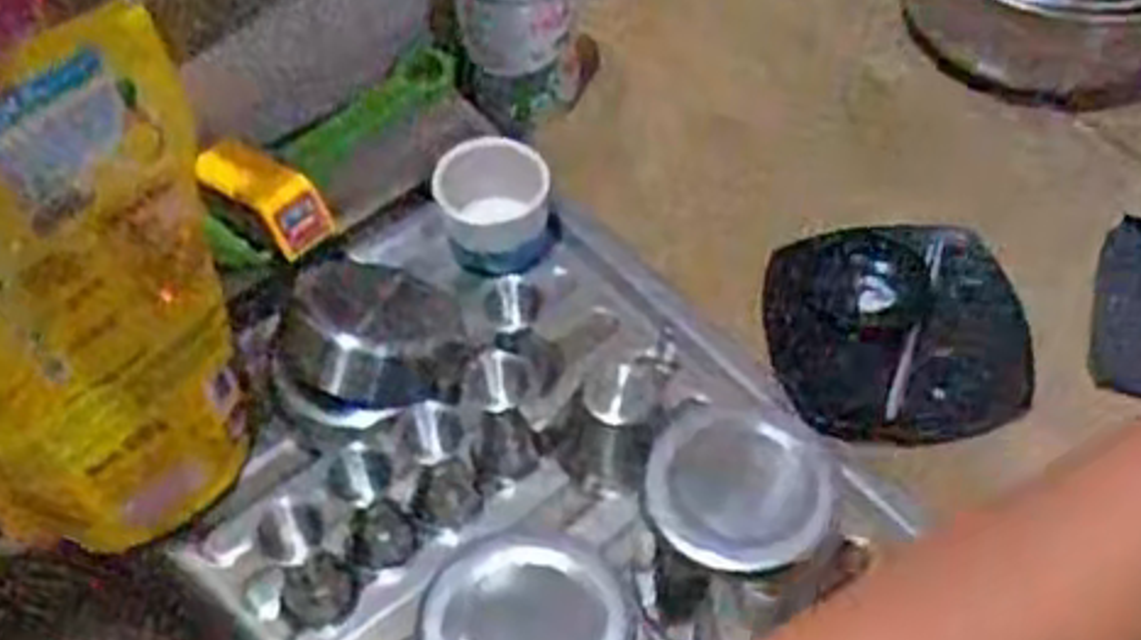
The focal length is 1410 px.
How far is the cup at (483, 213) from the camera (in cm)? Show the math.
Opposite edges: (491, 134), (491, 275)
True size ≈ 8.4 cm
Size in the image = 275 − 134 = 141 px
Depth = focal length × true size ÷ size in the image = 1410 × 8.4 ÷ 141 = 84.0 cm
